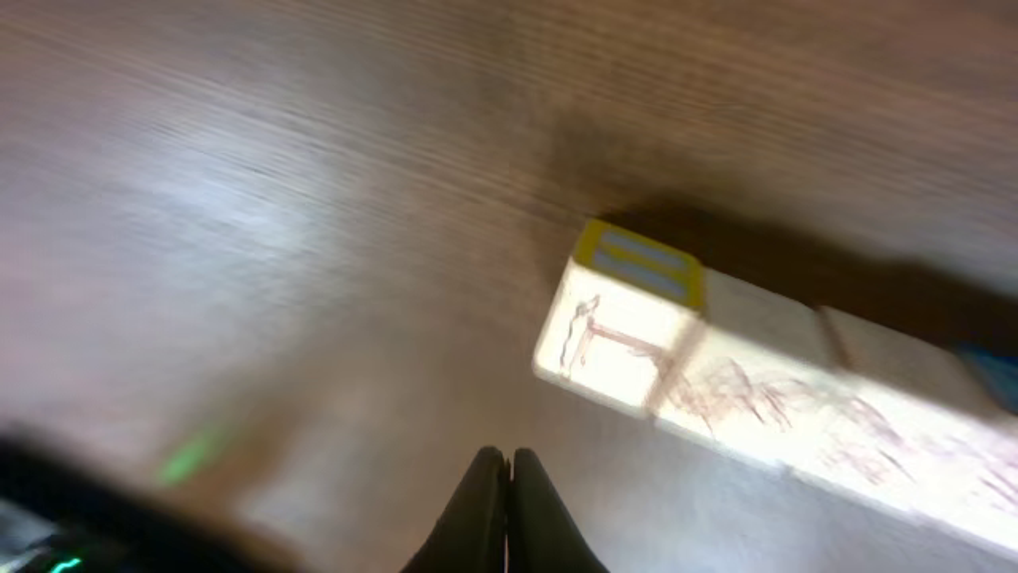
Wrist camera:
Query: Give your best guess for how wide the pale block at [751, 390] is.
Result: 2.9 cm
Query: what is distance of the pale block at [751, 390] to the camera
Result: 10.7 cm
